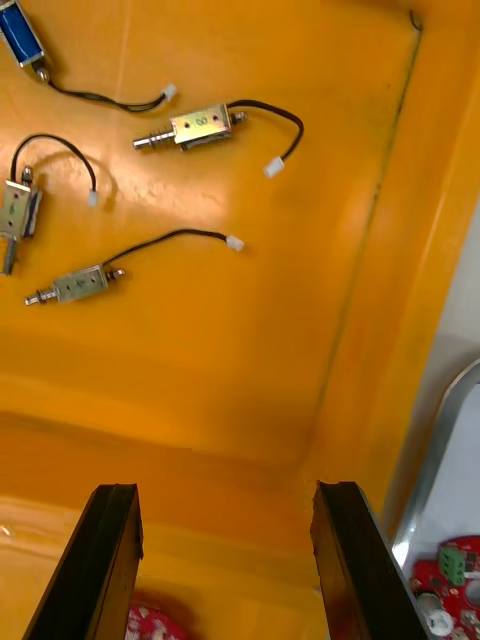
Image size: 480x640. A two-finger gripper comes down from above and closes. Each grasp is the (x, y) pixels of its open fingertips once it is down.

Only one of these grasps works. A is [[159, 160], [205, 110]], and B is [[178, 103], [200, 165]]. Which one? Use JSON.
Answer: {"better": "B", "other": "finger_hits_object"}

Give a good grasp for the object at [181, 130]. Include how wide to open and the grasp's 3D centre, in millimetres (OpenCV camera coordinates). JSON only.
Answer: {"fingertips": [[174, 100], [189, 169]], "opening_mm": 36, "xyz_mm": [-26, -94, 212]}

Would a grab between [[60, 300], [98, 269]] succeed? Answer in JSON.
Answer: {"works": false, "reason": "too_narrow"}

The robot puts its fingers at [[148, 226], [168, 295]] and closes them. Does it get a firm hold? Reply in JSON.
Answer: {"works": false, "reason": "misses"}

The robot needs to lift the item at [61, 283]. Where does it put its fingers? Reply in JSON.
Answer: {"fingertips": [[63, 256], [86, 315]]}

